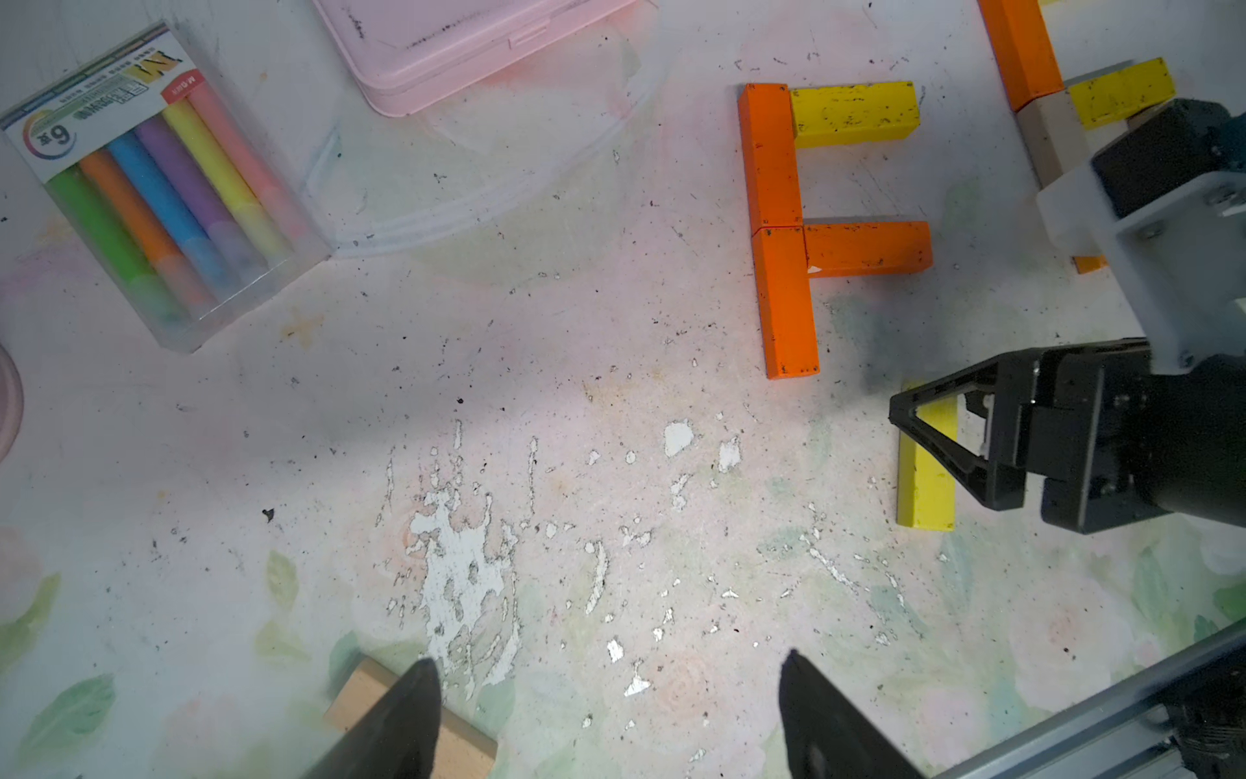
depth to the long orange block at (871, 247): 28.2 cm
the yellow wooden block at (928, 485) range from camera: 27.8 cm
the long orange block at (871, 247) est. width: 3.2 cm
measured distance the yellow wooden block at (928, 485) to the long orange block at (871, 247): 14.7 cm
